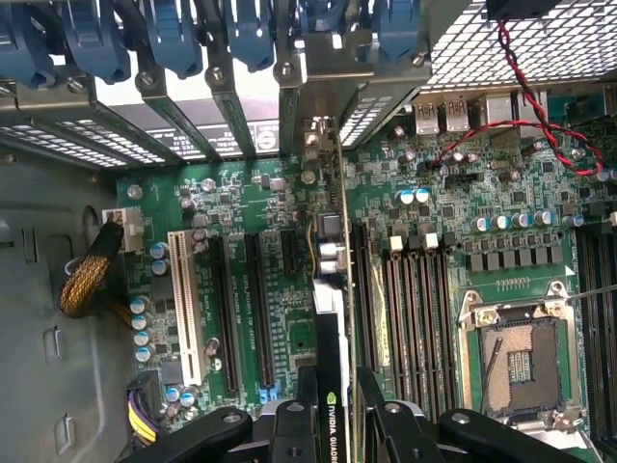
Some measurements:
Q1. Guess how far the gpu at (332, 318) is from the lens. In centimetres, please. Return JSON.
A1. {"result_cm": 13.3}

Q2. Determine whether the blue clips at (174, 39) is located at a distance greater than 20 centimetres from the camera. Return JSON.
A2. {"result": false}

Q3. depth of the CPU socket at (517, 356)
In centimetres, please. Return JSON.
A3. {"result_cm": 23.4}

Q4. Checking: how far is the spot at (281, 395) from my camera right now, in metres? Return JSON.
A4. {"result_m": 0.225}

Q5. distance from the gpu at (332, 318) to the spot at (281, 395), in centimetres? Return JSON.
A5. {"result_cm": 11.6}

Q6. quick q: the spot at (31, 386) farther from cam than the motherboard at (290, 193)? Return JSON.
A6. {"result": false}

